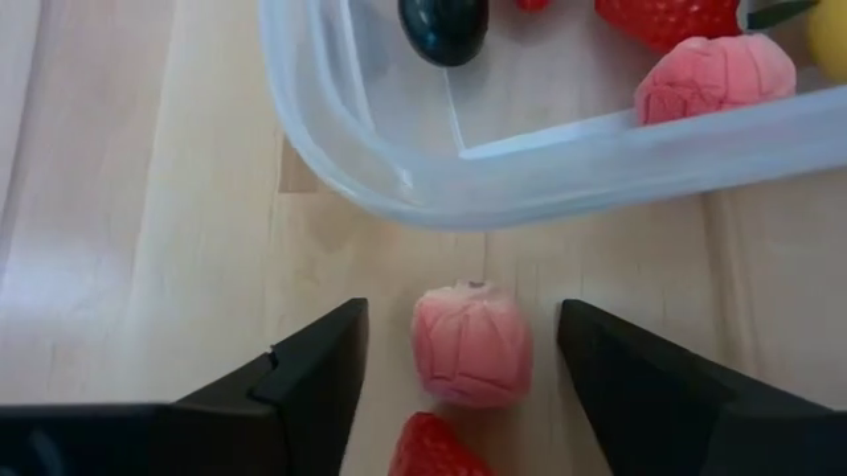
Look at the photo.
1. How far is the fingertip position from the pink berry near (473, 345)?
1.6 cm
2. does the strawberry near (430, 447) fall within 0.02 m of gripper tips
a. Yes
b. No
b. No
